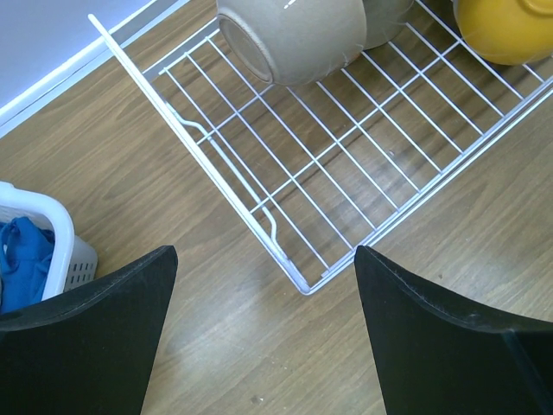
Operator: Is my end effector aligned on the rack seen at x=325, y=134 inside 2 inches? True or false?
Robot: false
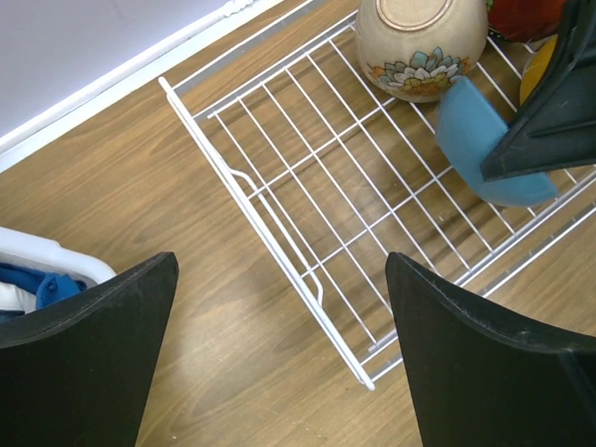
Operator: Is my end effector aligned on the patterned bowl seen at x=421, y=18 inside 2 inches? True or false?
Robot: false
